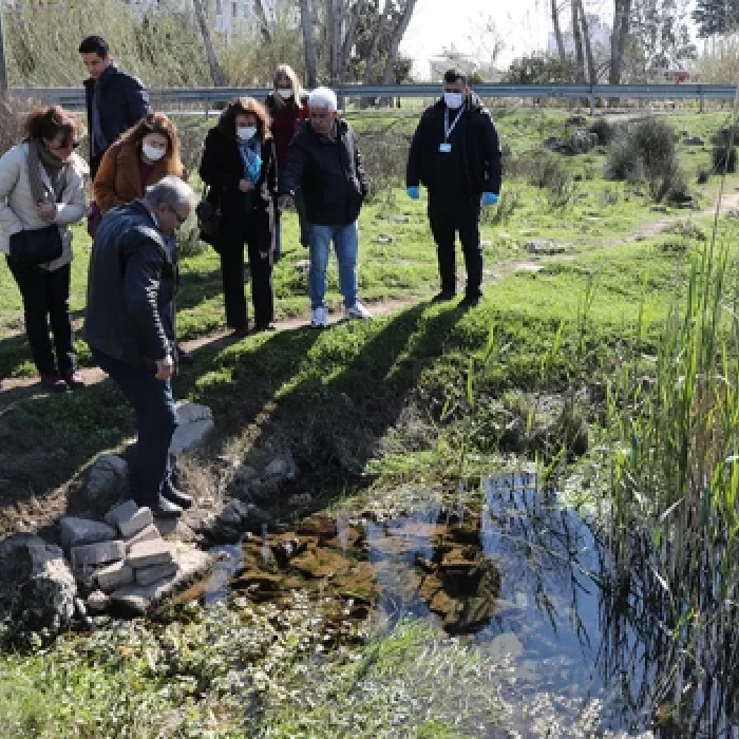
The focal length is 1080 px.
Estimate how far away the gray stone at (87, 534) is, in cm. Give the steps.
Edge pixels: (60, 541), (115, 531)
Physical span ≈ 26.6 cm
Span in the image = √((115 − 60)² + (541 − 531)²) = 56 px
Distance from the camera = focal length × physical span ÷ span in the image = 1080 × 26.6 ÷ 56 = 513.0 cm
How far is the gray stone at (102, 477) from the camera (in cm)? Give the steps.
Edge pixels: (105, 453), (105, 501)
Physical span ≈ 25.3 cm
Span in the image = 501 − 453 = 48 px
Distance from the camera = focal length × physical span ÷ span in the image = 1080 × 25.3 ÷ 48 = 569.2 cm
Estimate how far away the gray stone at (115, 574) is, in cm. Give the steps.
Edge pixels: (94, 584), (133, 569)
Physical span ≈ 19.5 cm
Span in the image = √((133 − 94)² + (584 − 569)²) = 42 px
Distance from the camera = focal length × physical span ÷ span in the image = 1080 × 19.5 ÷ 42 = 501.4 cm
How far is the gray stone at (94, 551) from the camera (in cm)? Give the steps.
Edge pixels: (71, 558), (126, 549)
Physical span ≈ 25.5 cm
Span in the image = √((126 − 71)² + (558 − 549)²) = 56 px
Distance from the camera = focal length × physical span ÷ span in the image = 1080 × 25.5 ÷ 56 = 491.8 cm
